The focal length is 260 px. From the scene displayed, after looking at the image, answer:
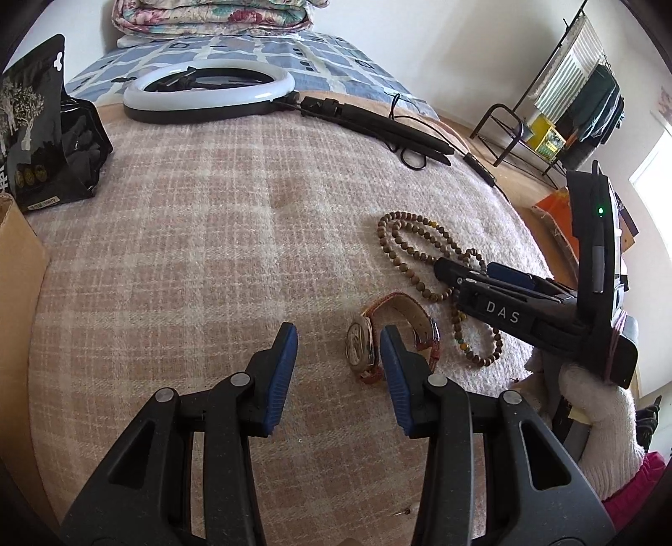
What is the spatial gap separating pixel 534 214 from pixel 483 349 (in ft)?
5.16

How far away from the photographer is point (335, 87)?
0.41 metres

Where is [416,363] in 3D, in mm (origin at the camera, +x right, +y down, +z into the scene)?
(30, 37, 88)

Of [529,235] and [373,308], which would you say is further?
[529,235]

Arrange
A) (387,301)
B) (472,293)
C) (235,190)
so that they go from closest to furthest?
(472,293)
(387,301)
(235,190)

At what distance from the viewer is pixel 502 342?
0.18 meters

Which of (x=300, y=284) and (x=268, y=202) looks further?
(x=268, y=202)

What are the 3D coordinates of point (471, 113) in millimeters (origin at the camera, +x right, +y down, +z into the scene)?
(1047, -1176, 1568)

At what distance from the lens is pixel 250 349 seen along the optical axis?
129mm

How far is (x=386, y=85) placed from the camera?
55.8 cm

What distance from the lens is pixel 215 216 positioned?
0.17 metres

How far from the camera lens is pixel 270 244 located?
0.17m

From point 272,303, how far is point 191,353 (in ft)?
0.18

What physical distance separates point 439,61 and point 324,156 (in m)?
1.66

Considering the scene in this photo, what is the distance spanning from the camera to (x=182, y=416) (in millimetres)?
62

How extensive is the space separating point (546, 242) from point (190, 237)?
5.221 ft

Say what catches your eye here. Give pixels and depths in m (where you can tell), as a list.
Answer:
- black bag (45,125)
- small stud (405,512)
- beads (402,248): 0.203 m
- cardboard box (16,269)
- ring light (209,90)
- brown strap (411,311): 0.162 m

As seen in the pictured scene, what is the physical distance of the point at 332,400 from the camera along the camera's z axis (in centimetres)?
12.7
